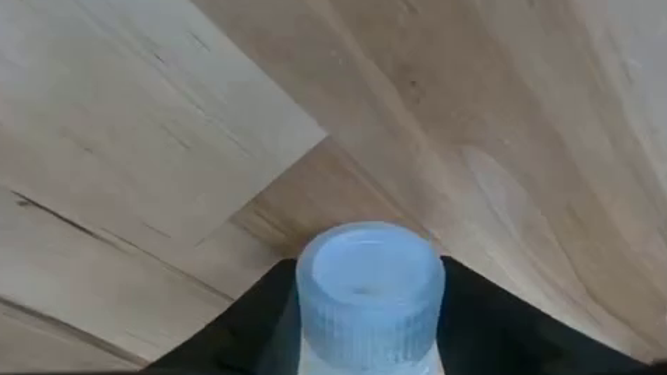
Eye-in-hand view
[request] How far into the scene is the pale translucent cap at [369, 314], counting from the camera? In centimetres, please. Just the number.
[reply] 8.6
[request] Say how far the pale translucent cap at [369, 314] is from the light-wood tabletop at [79, 129]. In centimetres, please. Just the number.
[reply] 6.8
[request] Compute the depth of the point at [41, 184] in camera coordinates. In centimetres, please. Just the number.
[reply] 9.5
[request] Depth of the light-wood tabletop at [79, 129] from the viewer? In centimetres, please. Just the number.
[reply] 8.9
[request] Of the point at [377, 210] and the point at [299, 25], which is a longer way from the camera?
[reply] point at [377, 210]
[request] distance camera the point at [111, 246]
In centimetres, please. Just the number.
[reply] 10.6
